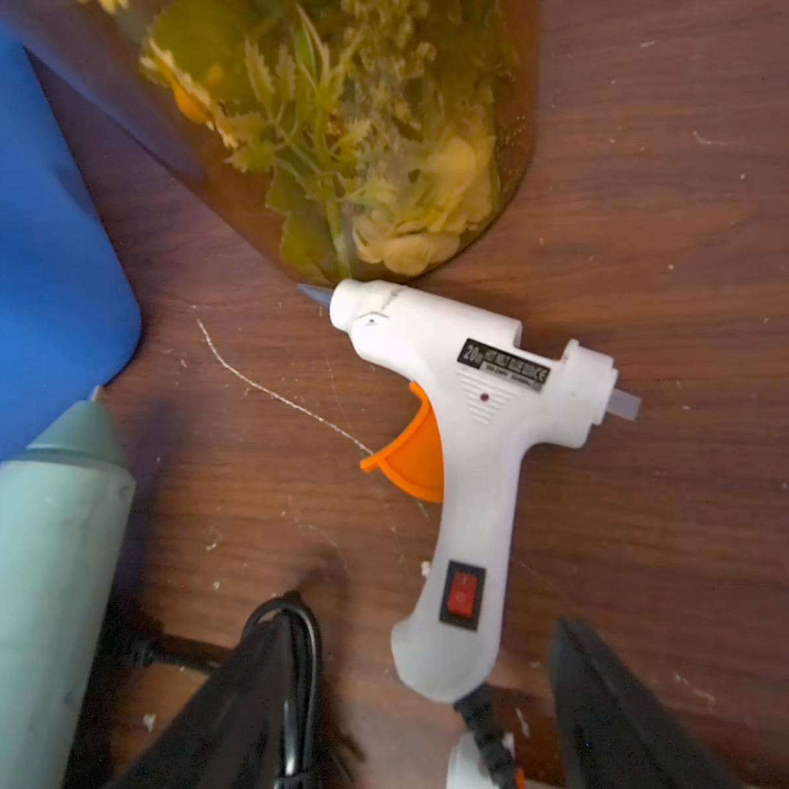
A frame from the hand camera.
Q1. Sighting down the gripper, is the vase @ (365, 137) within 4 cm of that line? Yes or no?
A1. No

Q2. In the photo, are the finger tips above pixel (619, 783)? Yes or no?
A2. Yes.

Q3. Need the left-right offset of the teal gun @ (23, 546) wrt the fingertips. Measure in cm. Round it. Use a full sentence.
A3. The left/right displacement of the teal gun @ (23, 546) relative to the tool tip is 13 cm to the left.

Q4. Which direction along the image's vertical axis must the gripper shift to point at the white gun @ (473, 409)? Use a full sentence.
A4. Aiming the end effector at the white gun @ (473, 409) requires, in the camera image, a move up.

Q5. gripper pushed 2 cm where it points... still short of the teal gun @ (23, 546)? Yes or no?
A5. Yes

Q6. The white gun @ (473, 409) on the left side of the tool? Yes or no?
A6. No

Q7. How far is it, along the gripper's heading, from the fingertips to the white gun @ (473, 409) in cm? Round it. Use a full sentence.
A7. Measured along the approach axis, the fingertips are short of the white gun @ (473, 409) by 6 cm.

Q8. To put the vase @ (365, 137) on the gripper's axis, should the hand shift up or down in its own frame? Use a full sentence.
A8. In the end effector's frame, pointing straight at the vase @ (365, 137) requires the gripper to move up.

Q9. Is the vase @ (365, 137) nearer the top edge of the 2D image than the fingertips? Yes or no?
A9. Yes.

